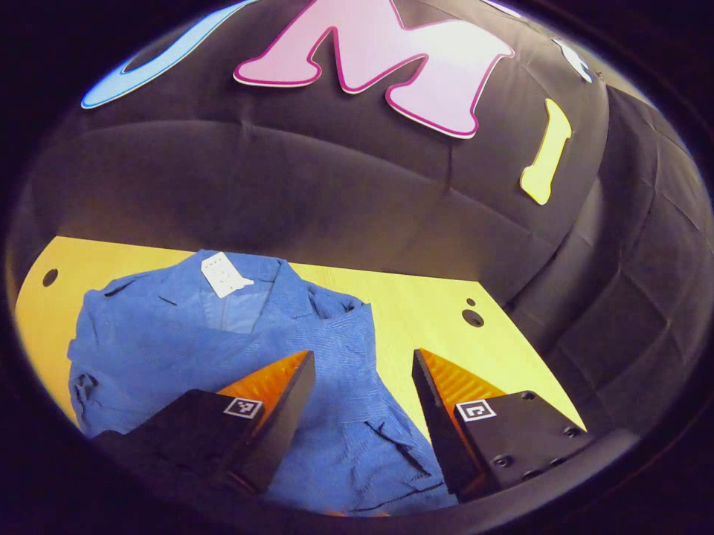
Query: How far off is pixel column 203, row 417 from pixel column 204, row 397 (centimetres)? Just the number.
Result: 1.2
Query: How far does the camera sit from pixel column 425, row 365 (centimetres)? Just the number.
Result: 10.5
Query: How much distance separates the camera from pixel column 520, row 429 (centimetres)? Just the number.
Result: 4.1
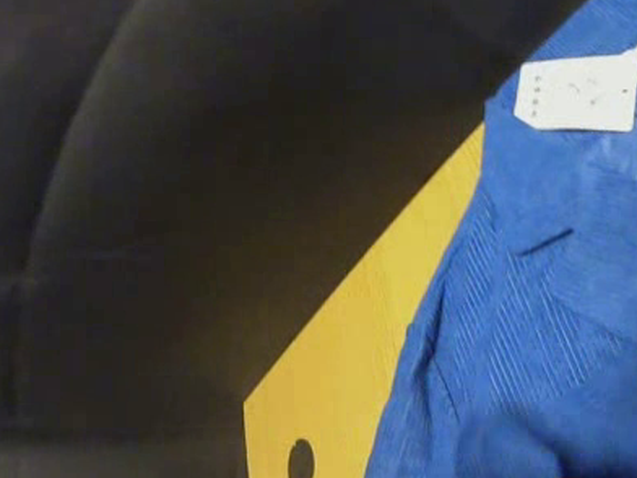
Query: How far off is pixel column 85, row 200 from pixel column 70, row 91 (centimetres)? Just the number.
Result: 9.6
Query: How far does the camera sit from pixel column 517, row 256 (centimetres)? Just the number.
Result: 27.9
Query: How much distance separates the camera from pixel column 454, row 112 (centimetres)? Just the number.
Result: 35.4
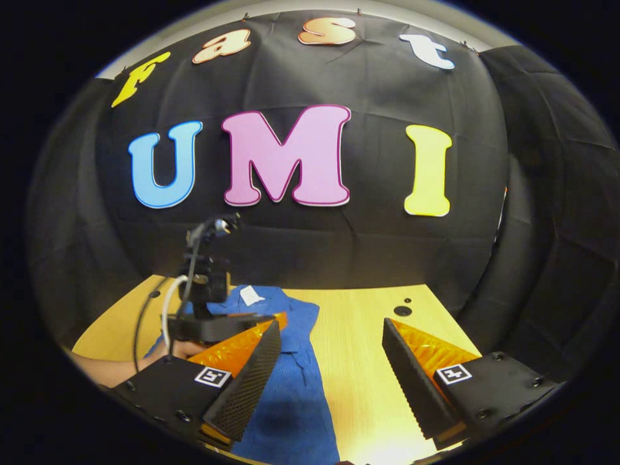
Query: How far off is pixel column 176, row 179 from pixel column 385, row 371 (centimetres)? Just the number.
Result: 86.1
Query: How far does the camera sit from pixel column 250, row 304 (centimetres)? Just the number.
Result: 60.9
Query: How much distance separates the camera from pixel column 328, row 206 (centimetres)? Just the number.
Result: 57.4
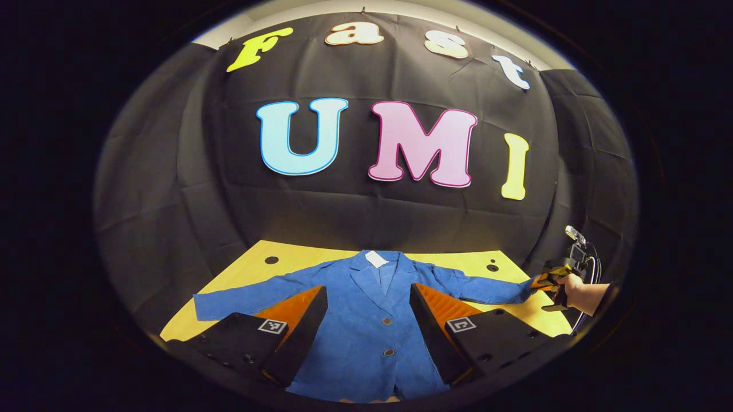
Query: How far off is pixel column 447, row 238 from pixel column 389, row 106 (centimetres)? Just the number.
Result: 55.3
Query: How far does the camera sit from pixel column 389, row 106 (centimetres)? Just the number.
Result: 43.7
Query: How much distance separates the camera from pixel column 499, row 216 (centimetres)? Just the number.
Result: 55.5
